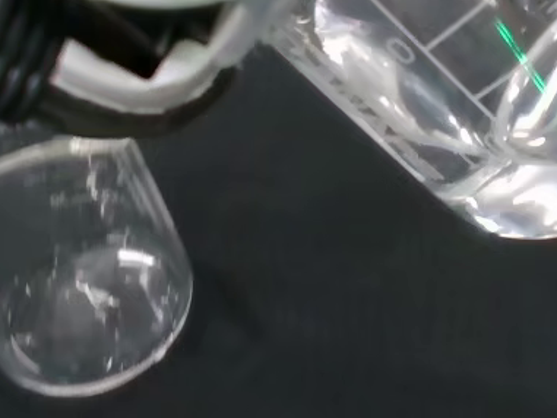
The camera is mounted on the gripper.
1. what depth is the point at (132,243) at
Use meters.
I'd say 0.289 m.
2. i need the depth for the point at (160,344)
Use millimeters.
It's about 272 mm away.
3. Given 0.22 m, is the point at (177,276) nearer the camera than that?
No.
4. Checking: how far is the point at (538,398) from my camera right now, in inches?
That's 9.6 in.
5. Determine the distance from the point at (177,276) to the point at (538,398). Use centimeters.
11.6 cm or so.
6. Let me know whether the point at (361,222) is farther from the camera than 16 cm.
Yes.
